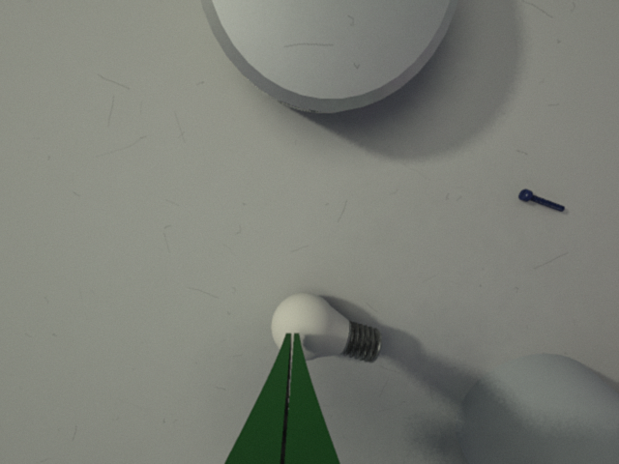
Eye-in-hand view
point (387, 386) depth:
20 centimetres
point (96, 389) depth:
19 centimetres
point (495, 423) depth:
18 centimetres
point (523, 206) depth:
17 centimetres
point (14, 128) depth:
15 centimetres
the bulb located at (323, 330) depth:
16 centimetres
